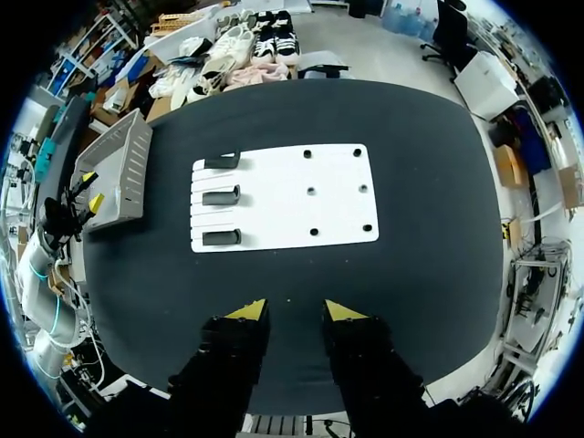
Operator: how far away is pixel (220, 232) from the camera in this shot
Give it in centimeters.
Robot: I'd estimate 26 cm.
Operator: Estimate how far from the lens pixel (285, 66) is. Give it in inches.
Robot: Somewhere near 19 in.
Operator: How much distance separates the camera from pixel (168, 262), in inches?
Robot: The depth is 12 in.
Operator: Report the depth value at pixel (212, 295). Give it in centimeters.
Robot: Looks like 29 cm.
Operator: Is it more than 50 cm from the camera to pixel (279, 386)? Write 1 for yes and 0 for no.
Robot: 0
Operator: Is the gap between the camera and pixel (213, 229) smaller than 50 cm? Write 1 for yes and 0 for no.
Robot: 1
